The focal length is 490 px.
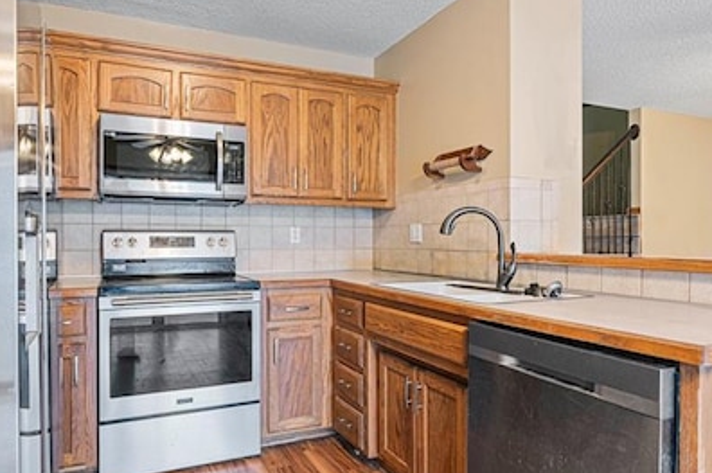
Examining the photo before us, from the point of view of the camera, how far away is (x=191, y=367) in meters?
2.31

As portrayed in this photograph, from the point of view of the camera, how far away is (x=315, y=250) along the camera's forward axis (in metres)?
3.35

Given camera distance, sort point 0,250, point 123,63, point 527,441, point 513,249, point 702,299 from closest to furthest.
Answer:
point 0,250 < point 527,441 < point 702,299 < point 513,249 < point 123,63

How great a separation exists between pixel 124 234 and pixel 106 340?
0.66 meters

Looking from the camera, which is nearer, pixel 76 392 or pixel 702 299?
pixel 702 299

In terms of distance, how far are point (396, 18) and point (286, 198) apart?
1233 millimetres

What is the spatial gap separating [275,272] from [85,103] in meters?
1.47

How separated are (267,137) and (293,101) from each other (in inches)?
11.4

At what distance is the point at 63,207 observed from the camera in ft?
8.66

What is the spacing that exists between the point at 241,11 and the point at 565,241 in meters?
2.17

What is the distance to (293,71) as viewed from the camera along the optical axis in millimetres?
2939

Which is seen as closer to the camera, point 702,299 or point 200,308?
point 702,299

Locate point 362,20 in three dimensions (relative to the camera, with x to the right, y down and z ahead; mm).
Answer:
(25, -1275, 2895)

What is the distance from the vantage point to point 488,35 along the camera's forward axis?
246 cm

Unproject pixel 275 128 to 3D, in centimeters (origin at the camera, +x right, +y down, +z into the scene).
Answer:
(-49, -65, 290)

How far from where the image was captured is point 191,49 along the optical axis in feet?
9.32

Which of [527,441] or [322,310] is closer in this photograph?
[527,441]

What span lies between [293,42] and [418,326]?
85.3 inches

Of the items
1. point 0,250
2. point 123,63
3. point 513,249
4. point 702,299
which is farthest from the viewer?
point 123,63

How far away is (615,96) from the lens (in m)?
4.86

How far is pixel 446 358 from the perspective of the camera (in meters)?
1.78

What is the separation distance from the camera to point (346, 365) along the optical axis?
8.30 ft

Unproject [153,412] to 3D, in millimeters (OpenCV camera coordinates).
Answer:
(-958, 829, 2222)
